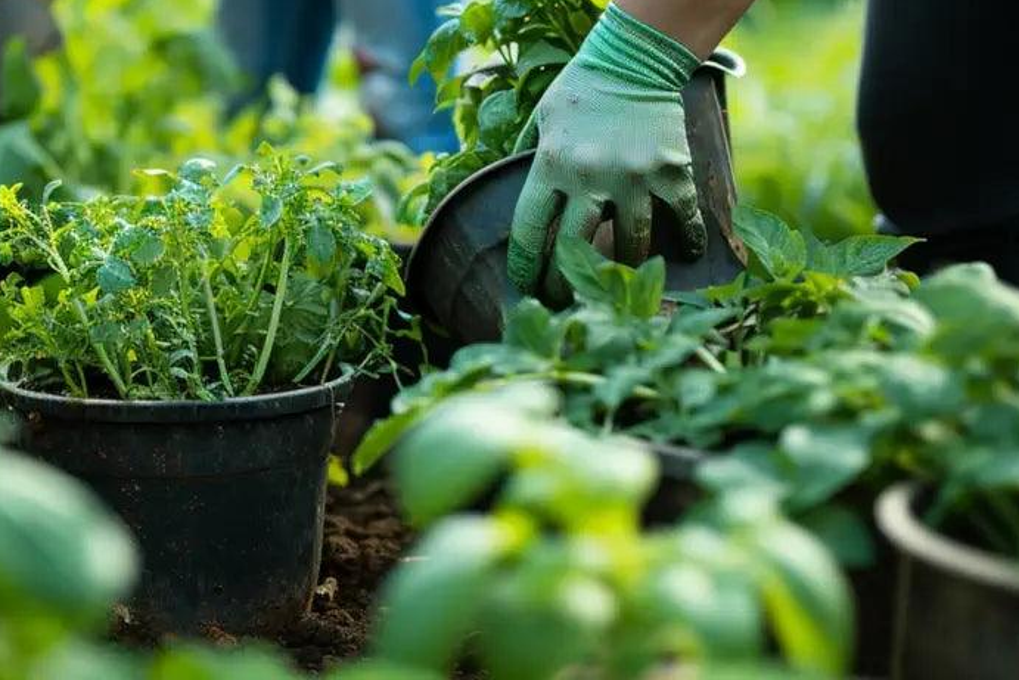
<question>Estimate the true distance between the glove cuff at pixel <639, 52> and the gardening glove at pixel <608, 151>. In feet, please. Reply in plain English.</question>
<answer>The Euclidean distance from the glove cuff at pixel <639, 52> to the gardening glove at pixel <608, 151> measures 0.2ft.</answer>
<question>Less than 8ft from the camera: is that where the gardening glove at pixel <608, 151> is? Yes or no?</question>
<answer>Yes.</answer>
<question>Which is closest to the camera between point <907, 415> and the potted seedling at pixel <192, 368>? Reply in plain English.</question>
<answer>Comparing how far point <907, 415> and the potted seedling at pixel <192, 368> are from the camera, the nearer is point <907, 415>.</answer>
